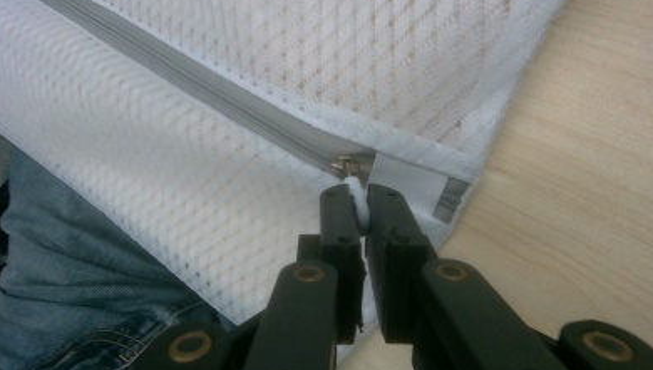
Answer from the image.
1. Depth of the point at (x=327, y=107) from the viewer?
143 millimeters.
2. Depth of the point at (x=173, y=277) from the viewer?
241 millimeters.
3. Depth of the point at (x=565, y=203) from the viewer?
116 millimeters.
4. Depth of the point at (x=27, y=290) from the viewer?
254 millimeters.
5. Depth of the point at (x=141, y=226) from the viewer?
189 millimeters.
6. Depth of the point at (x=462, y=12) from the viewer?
122 millimeters.
